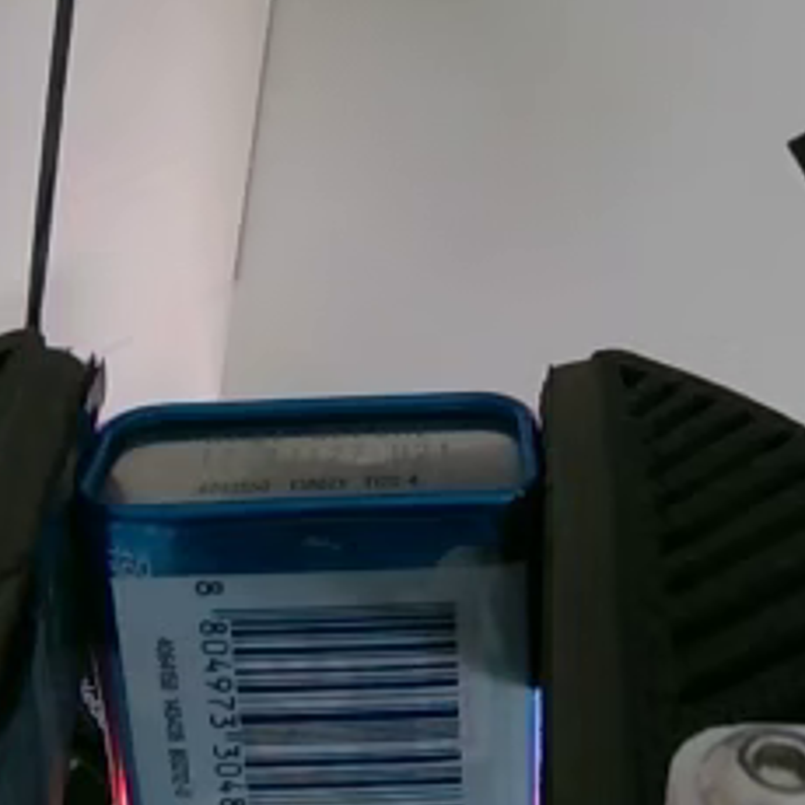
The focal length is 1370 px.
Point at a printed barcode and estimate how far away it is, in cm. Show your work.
Position in the image: (348, 691)
Edge pixels: (240, 733), (461, 724)
Size in the image = sqrt((461 - 240)^2 + (733 - 724)^2) = 221 px
True size ≈ 1.8 cm
Depth = focal length * true size / size in the image = 1370 * 1.8 / 221 = 11.2 cm
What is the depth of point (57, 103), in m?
0.58
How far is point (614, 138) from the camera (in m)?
0.82
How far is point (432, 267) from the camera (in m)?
0.85
